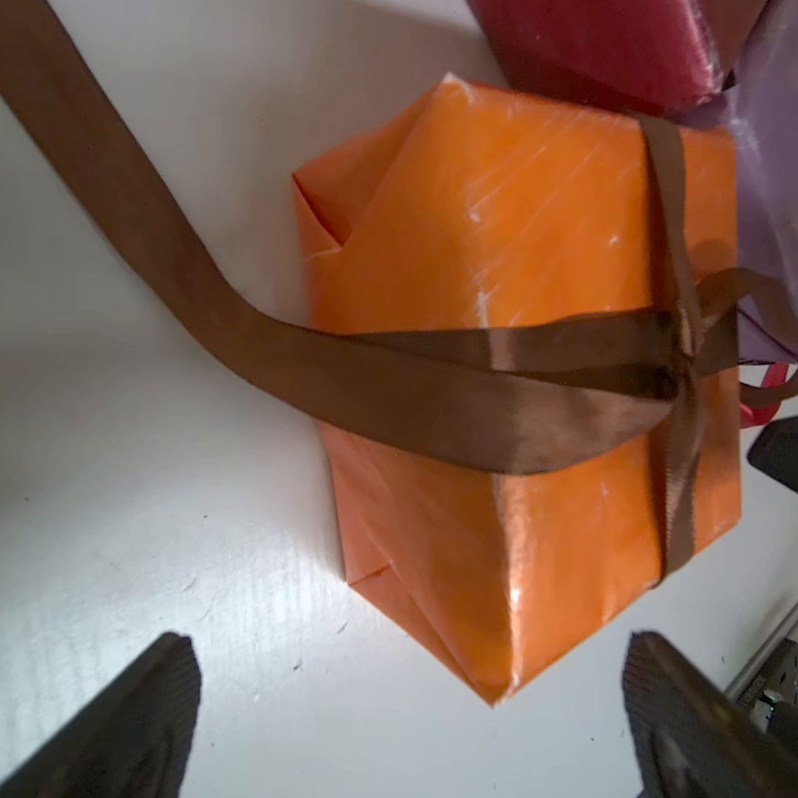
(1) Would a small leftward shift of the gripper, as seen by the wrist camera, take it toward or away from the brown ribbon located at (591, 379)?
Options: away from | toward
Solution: away from
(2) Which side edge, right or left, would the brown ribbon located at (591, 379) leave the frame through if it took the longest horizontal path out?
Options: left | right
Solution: left
